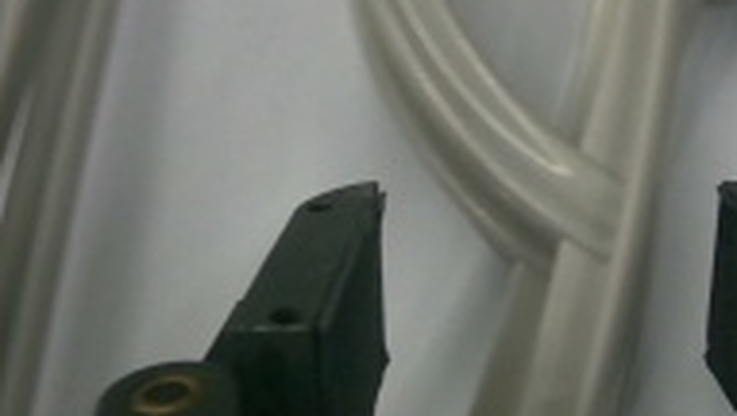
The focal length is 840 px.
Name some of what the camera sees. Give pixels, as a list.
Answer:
- hangers (638, 59)

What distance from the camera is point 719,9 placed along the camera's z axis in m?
0.14

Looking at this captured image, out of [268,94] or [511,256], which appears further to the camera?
[268,94]

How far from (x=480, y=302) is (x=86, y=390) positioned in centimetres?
6.9

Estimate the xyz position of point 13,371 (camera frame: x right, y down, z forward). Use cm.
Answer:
(-5.8, 2.7, 14.9)

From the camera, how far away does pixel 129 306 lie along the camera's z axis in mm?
152

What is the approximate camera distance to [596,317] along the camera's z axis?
0.11 metres

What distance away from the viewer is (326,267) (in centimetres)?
8.5

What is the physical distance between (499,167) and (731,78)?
0.05 meters

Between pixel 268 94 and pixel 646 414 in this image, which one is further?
pixel 268 94

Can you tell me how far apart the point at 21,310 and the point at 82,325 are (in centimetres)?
1.0

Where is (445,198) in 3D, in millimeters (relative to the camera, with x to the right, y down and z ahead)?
(14, -2, 141)

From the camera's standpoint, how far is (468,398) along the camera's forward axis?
0.13m

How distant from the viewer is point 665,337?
12.6cm

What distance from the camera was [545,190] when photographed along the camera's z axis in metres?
0.11

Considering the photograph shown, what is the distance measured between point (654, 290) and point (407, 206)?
1.70 inches

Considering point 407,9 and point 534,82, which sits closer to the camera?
point 407,9

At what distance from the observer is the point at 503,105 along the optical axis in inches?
4.56
